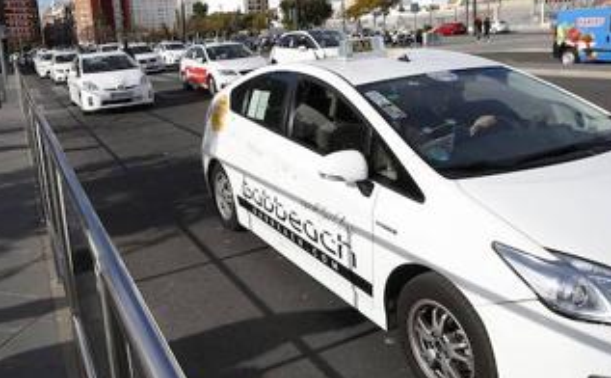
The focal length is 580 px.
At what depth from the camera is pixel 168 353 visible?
1.08m

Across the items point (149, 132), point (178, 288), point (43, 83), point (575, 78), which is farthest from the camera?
point (43, 83)

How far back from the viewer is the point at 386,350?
3.47 metres

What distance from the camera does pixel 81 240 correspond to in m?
2.20

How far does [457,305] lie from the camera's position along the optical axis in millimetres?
2665

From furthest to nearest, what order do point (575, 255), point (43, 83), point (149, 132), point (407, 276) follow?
point (43, 83) → point (149, 132) → point (407, 276) → point (575, 255)

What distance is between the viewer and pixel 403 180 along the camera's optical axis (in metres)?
2.99

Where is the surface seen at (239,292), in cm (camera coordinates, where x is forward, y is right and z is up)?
(419, -48, -72)

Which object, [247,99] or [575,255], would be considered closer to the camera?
[575,255]

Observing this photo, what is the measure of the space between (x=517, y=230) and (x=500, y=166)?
59 cm

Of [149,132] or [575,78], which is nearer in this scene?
[149,132]

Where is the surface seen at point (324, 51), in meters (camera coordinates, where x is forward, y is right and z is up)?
(16.03, 0.52, 3.91)

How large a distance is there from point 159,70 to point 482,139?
28.8 meters

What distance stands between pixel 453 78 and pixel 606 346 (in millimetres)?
2050

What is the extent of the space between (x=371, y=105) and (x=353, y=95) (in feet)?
0.56

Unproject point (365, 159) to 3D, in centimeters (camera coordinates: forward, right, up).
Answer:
(314, 31, 17)

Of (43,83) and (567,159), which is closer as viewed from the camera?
(567,159)

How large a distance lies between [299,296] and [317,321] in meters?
0.34

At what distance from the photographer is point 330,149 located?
11.8ft

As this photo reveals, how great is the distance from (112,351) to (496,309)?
159 cm

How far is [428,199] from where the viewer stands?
9.24ft

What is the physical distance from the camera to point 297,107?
13.2 feet

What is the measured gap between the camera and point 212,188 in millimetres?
5498
